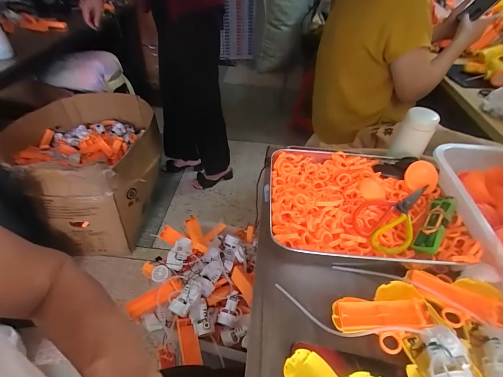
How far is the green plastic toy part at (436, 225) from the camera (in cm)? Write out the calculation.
Edge pixels: (448, 196), (422, 253)
Actual size ≈ 9.3 cm
Size in pixels = √((448 - 422)² + (253 - 196)²) = 63 px
Focal length ≈ 290 px
Depth = focal length · actual size / size in pixels = 290 · 9.3 / 63 = 42.8 cm
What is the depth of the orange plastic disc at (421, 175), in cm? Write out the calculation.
Edge pixels: (404, 176), (438, 176)
Actual size ≈ 5.9 cm
Size in pixels = 438 - 404 = 34 px
Depth = focal length · actual size / size in pixels = 290 · 5.9 / 34 = 50.3 cm
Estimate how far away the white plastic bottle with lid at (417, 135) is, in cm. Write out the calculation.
Edge pixels: (427, 108), (400, 158)
Actual size ≈ 11.0 cm
Size in pixels = √((427 - 400)² + (158 - 108)²) = 57 px
Depth = focal length · actual size / size in pixels = 290 · 11.0 / 57 = 56.0 cm
